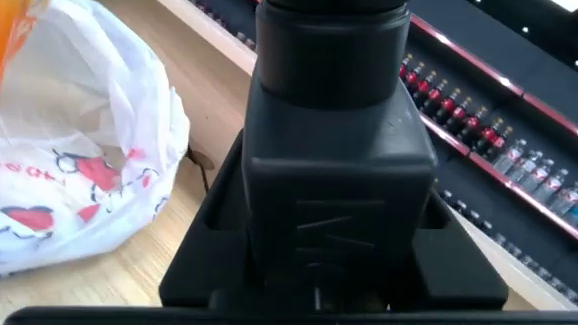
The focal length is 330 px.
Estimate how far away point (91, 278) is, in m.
0.23
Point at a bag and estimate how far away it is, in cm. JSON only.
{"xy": [79, 148], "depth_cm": 32.5}
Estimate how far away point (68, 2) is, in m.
0.29
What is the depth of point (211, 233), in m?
0.08
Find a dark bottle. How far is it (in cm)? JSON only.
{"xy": [448, 103], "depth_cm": 176.9}
